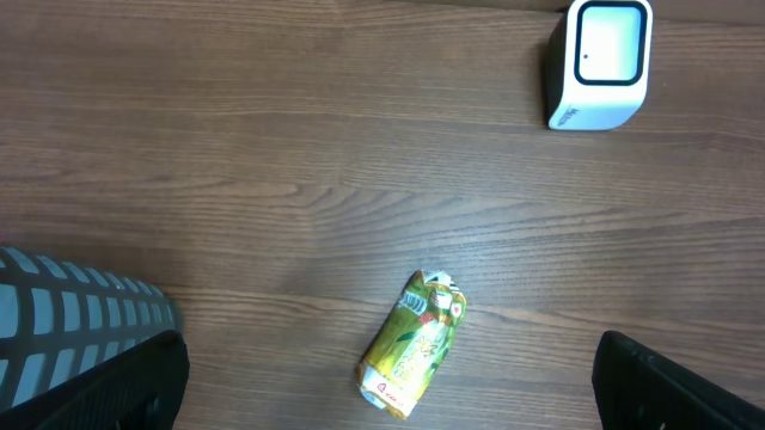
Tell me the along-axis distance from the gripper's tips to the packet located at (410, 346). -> ~20.2 cm.
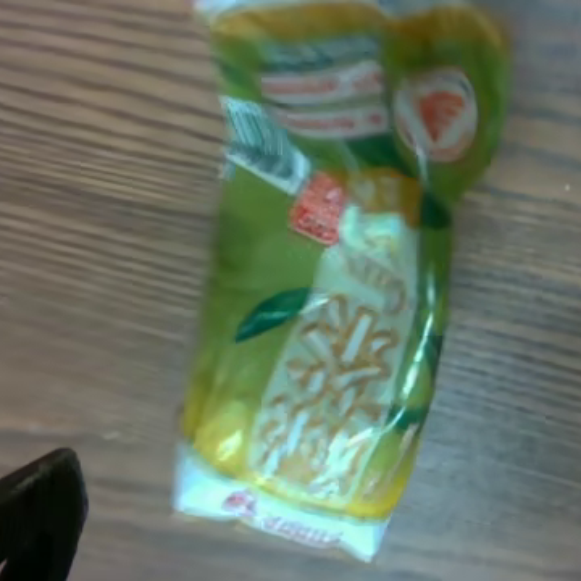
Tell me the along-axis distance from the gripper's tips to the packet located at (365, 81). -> ~4.5 cm.
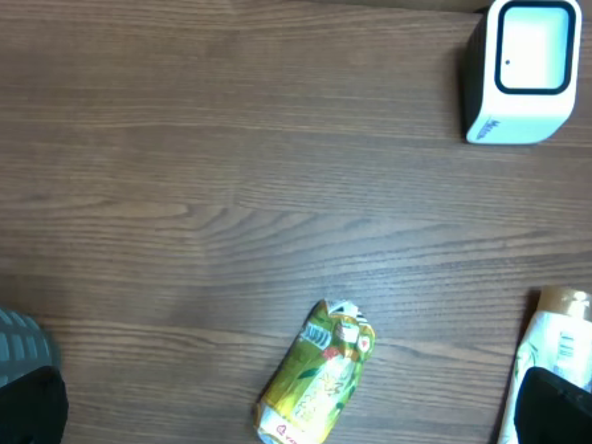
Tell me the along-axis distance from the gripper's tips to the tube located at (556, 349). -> ~23.1 cm.
